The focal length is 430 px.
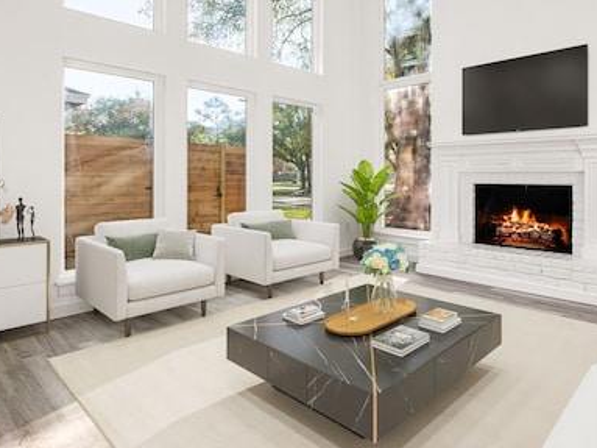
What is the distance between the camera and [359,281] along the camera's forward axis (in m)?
4.76

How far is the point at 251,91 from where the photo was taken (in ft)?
16.6

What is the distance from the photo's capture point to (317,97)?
5782 mm

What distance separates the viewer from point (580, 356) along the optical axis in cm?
287

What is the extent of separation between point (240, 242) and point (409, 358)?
2449 mm

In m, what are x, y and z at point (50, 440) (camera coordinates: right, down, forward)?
(-1.12, 0.97, 2.08)

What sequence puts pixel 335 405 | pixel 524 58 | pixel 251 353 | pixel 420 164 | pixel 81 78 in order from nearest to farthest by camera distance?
pixel 335 405 < pixel 251 353 < pixel 81 78 < pixel 524 58 < pixel 420 164

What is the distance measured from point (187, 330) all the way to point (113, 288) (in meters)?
0.64

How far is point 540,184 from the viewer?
468 centimetres

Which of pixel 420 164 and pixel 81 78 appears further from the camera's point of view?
pixel 420 164

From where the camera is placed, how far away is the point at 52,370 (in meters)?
2.77

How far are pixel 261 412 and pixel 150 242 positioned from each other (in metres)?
2.03

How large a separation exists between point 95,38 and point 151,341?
107 inches

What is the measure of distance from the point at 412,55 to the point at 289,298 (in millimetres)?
3835

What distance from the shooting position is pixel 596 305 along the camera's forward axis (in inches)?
157

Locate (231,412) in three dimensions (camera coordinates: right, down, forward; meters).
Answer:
(-0.33, 0.93, 2.26)

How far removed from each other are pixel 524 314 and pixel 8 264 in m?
4.03

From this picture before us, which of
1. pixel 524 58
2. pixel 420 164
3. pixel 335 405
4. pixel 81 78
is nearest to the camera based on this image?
pixel 335 405

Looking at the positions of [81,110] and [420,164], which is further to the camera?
[420,164]

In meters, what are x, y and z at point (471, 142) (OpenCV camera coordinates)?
(2.05, -0.97, 4.99)

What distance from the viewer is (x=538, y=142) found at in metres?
4.52

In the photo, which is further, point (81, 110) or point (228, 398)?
point (81, 110)

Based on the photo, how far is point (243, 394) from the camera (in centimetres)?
244
